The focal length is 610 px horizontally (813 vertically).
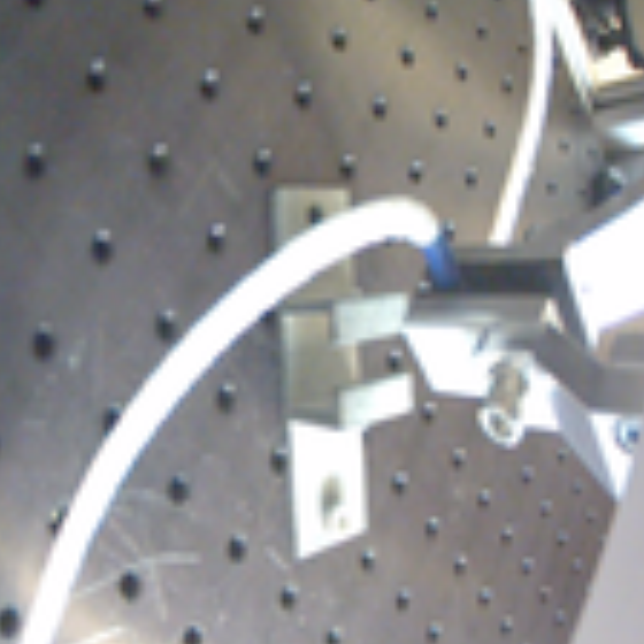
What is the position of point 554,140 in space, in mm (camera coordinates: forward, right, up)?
(297, 120, 70)

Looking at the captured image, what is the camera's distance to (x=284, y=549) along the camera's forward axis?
0.188 m

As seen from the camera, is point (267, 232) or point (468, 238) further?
point (468, 238)

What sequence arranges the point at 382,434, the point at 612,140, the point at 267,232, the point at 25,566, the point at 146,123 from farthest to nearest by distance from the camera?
the point at 612,140 → the point at 382,434 → the point at 267,232 → the point at 146,123 → the point at 25,566

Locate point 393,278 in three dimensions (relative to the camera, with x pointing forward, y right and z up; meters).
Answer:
(0.219, 0.026, 0.012)

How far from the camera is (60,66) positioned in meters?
0.144

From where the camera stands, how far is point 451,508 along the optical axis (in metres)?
0.239

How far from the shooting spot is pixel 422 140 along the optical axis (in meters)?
0.229

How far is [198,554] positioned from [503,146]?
18.7 cm

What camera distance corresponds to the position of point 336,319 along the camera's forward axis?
0.165m

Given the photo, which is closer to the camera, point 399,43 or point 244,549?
point 244,549

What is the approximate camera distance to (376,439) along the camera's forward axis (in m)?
0.213

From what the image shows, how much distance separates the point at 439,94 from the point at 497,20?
0.058 metres

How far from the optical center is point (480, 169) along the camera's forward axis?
9.94 inches

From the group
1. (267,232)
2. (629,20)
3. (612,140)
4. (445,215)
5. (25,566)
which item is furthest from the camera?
(629,20)

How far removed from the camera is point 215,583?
0.564ft

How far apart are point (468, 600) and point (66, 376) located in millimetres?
182

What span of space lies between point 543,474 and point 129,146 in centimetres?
22.5

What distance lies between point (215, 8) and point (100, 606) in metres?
0.133

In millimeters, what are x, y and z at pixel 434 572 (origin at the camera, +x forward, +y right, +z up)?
(233, 45, -74)

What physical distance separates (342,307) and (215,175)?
0.047 meters

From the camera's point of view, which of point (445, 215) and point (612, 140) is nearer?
point (445, 215)

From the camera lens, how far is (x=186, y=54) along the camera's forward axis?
0.167 meters
